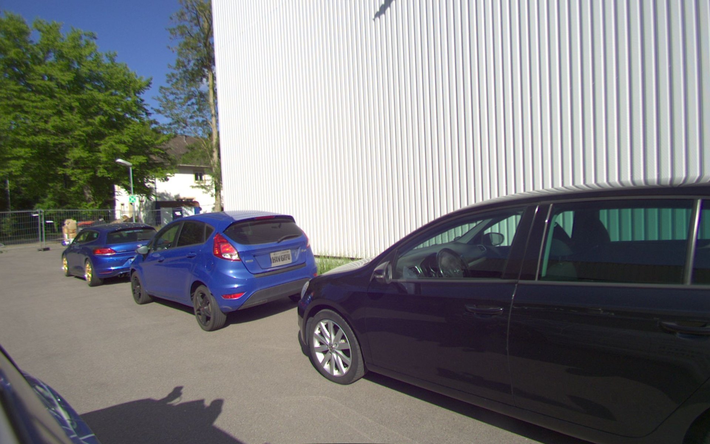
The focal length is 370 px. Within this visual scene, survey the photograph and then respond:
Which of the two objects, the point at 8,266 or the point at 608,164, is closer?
the point at 608,164

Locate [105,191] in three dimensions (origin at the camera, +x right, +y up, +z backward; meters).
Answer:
(-17.27, 1.99, -26.14)

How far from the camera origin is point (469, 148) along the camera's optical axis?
22.7 feet

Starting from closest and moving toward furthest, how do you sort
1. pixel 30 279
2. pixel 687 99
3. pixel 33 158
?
pixel 687 99 → pixel 30 279 → pixel 33 158

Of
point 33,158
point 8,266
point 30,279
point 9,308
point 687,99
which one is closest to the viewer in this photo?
point 687,99

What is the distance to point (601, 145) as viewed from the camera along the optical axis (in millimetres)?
5562

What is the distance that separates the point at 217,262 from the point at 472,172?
4811 mm

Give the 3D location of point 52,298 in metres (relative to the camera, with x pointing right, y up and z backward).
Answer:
(-6.05, -1.54, -7.51)

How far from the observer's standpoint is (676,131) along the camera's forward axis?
4933 mm

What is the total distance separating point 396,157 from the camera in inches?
318

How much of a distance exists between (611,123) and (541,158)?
3.34ft

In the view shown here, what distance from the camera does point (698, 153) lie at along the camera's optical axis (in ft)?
15.7

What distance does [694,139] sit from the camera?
4.84 m

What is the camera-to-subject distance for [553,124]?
5.96 metres

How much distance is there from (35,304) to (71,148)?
21.4 metres

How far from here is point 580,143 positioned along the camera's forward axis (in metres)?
5.65

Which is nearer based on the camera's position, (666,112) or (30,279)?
(666,112)

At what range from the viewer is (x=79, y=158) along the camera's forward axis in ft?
70.3

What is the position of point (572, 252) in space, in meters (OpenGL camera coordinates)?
(1.90, -0.27, -3.15)

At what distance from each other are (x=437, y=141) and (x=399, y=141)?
3.07 feet

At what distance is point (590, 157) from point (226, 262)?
5.43 m

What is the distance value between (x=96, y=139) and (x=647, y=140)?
31.2 metres

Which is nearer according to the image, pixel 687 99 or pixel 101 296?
pixel 687 99
